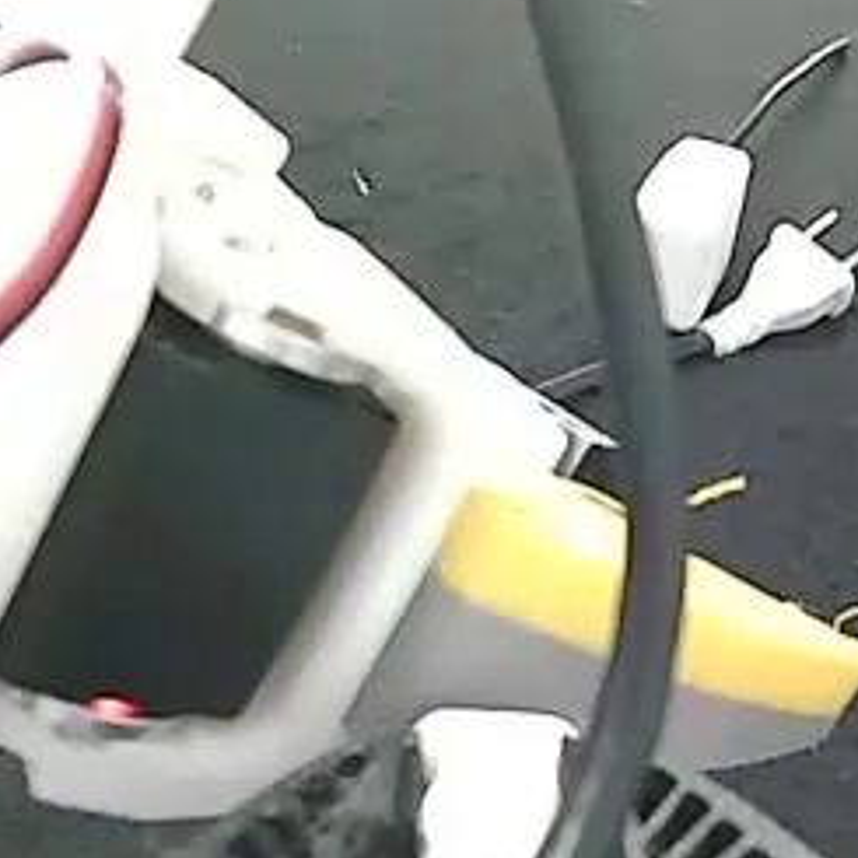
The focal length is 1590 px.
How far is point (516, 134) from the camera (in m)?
0.447
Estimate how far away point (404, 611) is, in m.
0.132
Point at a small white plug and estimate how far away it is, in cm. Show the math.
Pixel: (800, 285)
Edges: (755, 267), (828, 321)
Apparent span = sqrt((828 - 755)**2 + (321 - 267)**2) = 91 px
True span ~ 2.3 cm
Depth = focal length * true span / apparent span = 1590 * 2.3 / 91 = 40.2 cm
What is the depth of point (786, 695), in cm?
14.9
